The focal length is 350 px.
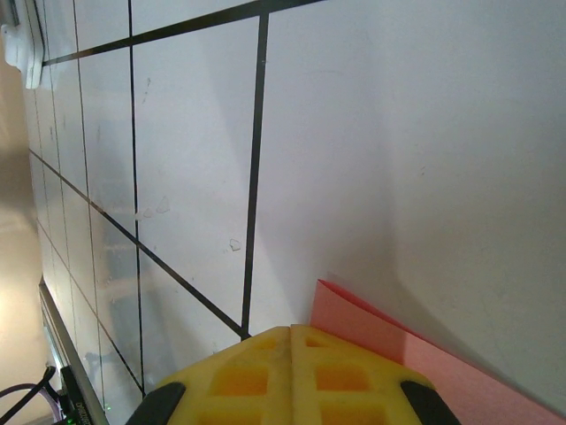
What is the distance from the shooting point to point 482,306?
60 millimetres

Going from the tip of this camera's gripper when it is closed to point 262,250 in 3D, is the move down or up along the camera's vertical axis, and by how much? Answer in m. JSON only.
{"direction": "up", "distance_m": 0.024}

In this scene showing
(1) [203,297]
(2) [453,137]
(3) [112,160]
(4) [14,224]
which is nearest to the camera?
(2) [453,137]

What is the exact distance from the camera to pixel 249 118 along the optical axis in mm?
102

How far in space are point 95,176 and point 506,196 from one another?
0.248m

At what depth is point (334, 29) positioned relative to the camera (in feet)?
0.249

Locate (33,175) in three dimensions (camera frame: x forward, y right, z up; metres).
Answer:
(0.472, -0.341, 0.055)

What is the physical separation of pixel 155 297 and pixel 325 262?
0.406ft

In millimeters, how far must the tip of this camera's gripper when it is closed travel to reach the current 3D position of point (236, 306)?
33

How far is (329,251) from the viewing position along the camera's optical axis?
0.280ft

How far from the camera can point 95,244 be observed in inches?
10.28

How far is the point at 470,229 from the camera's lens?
0.060 metres

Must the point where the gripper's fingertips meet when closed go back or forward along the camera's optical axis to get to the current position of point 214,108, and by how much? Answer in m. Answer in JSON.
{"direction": "forward", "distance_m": 0.022}

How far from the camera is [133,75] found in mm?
164

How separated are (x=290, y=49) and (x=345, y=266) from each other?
2.17 inches

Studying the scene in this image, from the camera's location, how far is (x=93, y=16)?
0.199m

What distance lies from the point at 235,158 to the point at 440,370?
0.079m

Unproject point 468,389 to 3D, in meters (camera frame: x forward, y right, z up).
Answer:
(0.064, 0.034, -0.032)

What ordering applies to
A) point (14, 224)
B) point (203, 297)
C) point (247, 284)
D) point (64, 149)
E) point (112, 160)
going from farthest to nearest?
point (14, 224) → point (64, 149) → point (112, 160) → point (203, 297) → point (247, 284)

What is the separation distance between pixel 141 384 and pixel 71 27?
0.243 meters

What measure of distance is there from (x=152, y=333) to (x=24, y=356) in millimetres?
604

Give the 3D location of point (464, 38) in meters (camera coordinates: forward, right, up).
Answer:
(0.057, 0.030, 0.029)

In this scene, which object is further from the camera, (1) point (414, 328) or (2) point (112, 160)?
(2) point (112, 160)

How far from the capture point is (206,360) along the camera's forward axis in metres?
0.072

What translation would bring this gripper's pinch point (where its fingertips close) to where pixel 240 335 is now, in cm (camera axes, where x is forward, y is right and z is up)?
(2.8, -1.7, -0.7)

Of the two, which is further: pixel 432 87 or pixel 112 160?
pixel 112 160

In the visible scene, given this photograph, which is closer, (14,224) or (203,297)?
(203,297)
